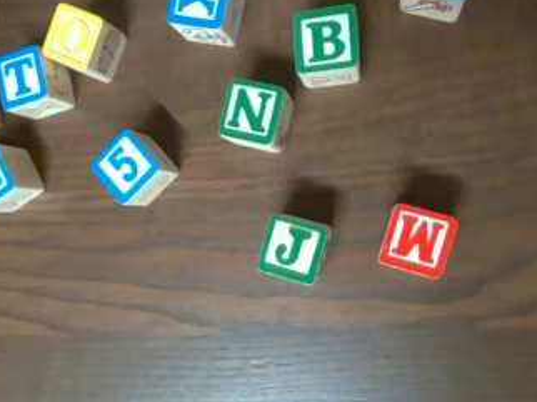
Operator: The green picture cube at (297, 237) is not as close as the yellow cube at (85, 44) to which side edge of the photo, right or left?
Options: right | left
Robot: left
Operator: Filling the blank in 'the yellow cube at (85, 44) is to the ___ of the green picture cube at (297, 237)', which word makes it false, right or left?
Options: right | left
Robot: right
